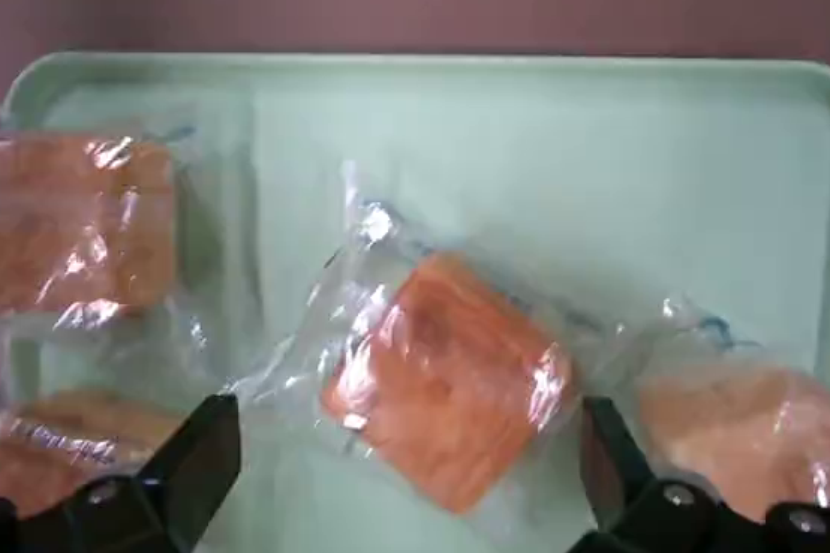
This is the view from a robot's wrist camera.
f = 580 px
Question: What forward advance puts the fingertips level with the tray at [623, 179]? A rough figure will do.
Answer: 9 cm or so.

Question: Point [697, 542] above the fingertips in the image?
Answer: No.

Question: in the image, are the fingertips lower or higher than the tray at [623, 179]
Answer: In the image, the fingertips appear lower than the tray at [623, 179].

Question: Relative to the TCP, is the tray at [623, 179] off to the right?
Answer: yes

